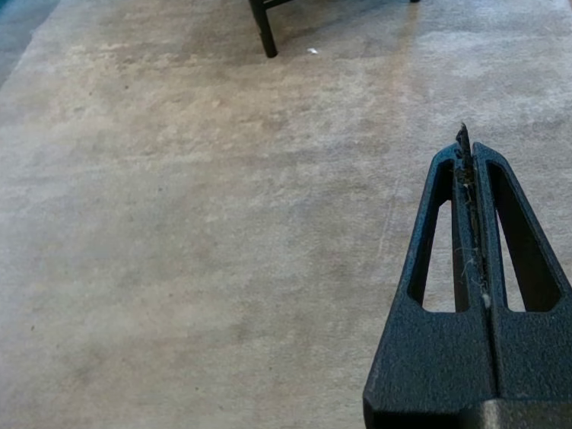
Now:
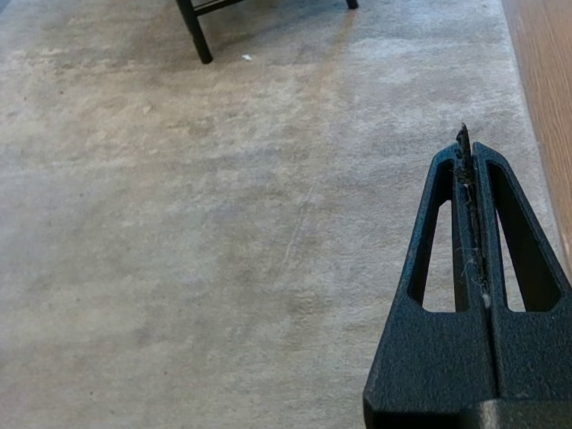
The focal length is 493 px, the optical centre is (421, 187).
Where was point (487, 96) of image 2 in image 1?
[564, 89]
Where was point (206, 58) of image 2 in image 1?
[271, 52]
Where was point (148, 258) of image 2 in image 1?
[237, 253]
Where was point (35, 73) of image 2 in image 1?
[97, 68]
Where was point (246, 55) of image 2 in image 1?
[311, 49]
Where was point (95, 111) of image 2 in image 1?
[163, 105]
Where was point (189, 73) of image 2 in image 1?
[255, 67]
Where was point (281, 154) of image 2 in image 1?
[361, 148]
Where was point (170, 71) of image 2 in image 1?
[235, 65]
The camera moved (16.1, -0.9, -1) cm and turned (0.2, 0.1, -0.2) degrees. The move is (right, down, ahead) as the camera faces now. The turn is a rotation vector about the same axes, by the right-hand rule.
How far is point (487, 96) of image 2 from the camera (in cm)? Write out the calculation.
Match in image 1: (564, 89)
Lens distortion: small
With the camera's turn undone = (564, 89) rotated by (-0.2, -0.1, 0.2) degrees = (563, 91)
Parallax in x = 563 - 487 = 76 px
Pixels from centre = 563 - 421 = 142 px
Depth = (focal length * move right - pixels from centre * move ahead) / parallax = (493 * 16.1 - 142 * (-1)) / 76 = (7937.3 - (-142)) / 76 = 8079.3 / 76 = 106.3 cm
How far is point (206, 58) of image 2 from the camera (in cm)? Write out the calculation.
Match in image 1: (271, 52)
Lens distortion: small
With the camera's turn undone = (271, 52) rotated by (-0.2, -0.1, 0.2) degrees = (271, 53)
Parallax in x = 271 - 206 = 65 px
Pixels from centre = 271 - 421 = -150 px
Depth = (focal length * move right - pixels from centre * move ahead) / parallax = (493 * 16.1 - (-150) * (-1)) / 65 = (7937.3 - 150) / 65 = 7787.3 / 65 = 119.8 cm
